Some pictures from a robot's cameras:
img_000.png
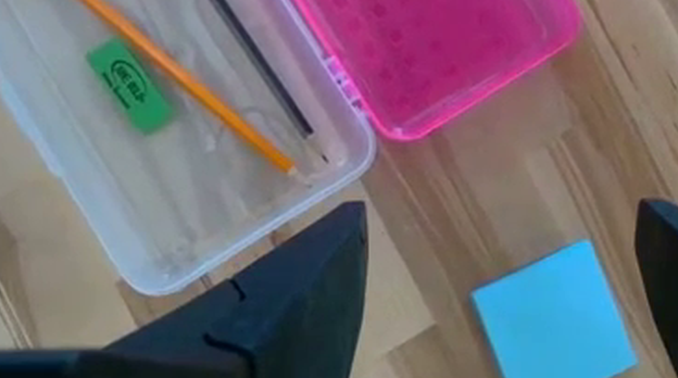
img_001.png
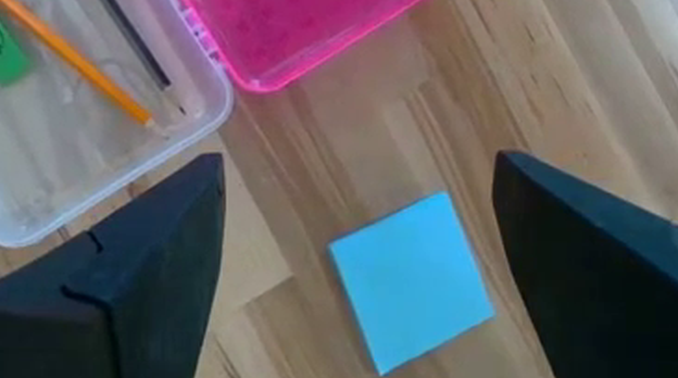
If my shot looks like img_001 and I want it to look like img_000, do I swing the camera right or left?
Left

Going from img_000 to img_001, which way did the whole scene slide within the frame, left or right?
Left

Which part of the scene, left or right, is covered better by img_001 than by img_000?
Right

